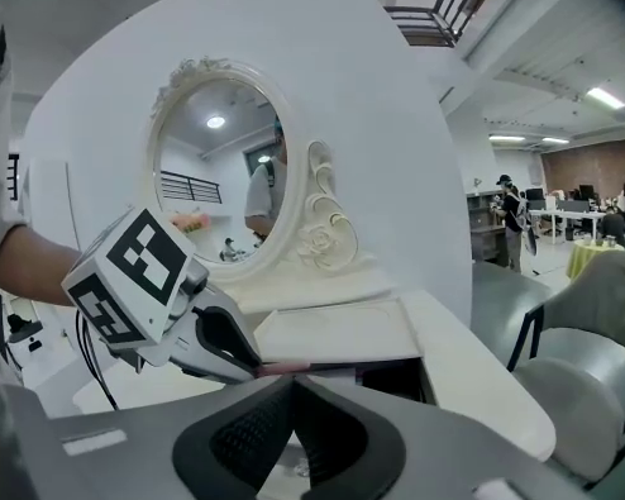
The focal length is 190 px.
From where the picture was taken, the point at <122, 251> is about 3.2 in away.
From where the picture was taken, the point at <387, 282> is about 14.2 in away.
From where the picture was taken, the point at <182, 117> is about 19.7 in away.
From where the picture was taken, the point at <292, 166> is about 17.7 in away.
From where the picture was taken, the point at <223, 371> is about 5.7 in away.
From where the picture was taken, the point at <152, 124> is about 18.1 in away.
